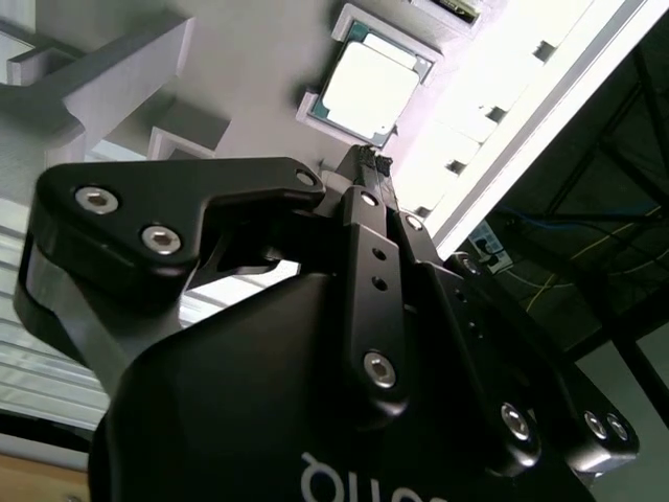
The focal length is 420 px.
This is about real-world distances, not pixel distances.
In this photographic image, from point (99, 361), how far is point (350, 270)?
5.1 centimetres

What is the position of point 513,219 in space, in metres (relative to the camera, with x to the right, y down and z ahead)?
(0.555, -0.093, 1.264)

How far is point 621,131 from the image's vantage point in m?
1.088

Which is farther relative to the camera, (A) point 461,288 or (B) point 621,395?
(B) point 621,395

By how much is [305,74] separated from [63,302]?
0.190 m

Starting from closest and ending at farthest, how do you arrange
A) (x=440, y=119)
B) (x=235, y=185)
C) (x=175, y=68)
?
(x=235, y=185) < (x=175, y=68) < (x=440, y=119)

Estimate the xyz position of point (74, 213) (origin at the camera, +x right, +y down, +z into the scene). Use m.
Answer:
(-0.043, -0.006, 0.069)

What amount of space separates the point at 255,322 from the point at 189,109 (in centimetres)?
20.1

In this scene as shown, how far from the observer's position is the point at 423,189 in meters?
0.282

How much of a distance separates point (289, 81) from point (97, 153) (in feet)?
0.457

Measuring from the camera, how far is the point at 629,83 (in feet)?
3.299

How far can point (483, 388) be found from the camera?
77 millimetres

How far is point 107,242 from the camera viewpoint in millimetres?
69

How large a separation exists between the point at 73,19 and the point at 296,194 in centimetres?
19.7

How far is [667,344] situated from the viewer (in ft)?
3.456

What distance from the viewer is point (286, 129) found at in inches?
9.88

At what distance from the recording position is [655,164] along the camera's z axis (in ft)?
3.715

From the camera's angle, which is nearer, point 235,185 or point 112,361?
point 112,361

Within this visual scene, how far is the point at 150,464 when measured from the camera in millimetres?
49

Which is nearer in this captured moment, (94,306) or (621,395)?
(94,306)

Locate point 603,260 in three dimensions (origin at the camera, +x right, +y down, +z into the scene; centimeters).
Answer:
(88.8, 3.7, 134.2)

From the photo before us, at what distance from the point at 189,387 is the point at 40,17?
25.2 cm

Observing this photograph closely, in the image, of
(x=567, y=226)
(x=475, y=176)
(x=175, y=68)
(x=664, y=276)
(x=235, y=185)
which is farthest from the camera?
(x=664, y=276)
